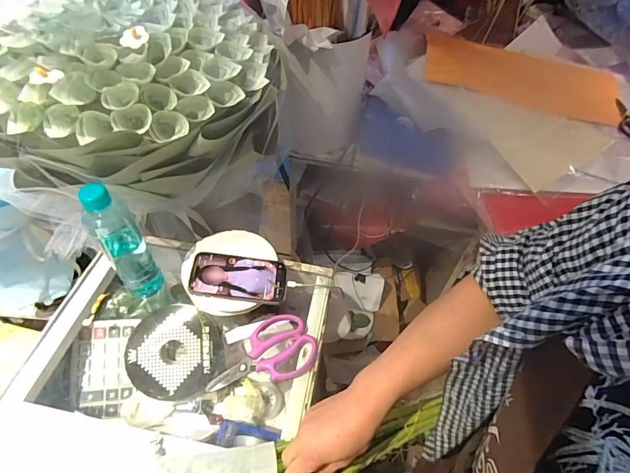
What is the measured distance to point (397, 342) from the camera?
40.9cm

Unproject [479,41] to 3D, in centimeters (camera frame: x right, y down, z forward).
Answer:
(46.2, -54.7, 106.9)

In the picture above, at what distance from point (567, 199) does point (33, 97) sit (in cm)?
95.8

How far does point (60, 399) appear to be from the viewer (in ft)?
1.689

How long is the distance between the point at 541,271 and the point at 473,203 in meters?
0.565

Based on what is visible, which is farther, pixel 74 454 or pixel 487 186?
pixel 487 186

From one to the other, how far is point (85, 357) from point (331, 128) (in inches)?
26.60

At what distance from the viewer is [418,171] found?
89.3cm

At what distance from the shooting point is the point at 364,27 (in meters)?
0.732

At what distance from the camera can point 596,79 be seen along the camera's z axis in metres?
1.062

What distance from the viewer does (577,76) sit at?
106.1 cm

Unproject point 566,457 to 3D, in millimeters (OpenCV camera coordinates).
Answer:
(151, 133, 228)

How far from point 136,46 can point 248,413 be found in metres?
0.567

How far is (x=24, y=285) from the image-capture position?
998mm

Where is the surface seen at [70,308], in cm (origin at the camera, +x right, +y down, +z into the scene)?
(-38.0, 11.1, 59.1)

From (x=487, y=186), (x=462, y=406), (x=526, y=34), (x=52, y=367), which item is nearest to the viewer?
(x=462, y=406)

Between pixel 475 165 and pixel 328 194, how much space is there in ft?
1.204

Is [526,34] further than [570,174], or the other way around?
[526,34]

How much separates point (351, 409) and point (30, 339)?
3.766ft

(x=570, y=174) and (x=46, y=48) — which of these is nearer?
(x=46, y=48)

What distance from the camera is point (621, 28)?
0.996m

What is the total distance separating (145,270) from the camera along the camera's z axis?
0.599 metres

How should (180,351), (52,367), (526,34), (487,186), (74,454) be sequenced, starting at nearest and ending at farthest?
(74,454)
(52,367)
(180,351)
(487,186)
(526,34)
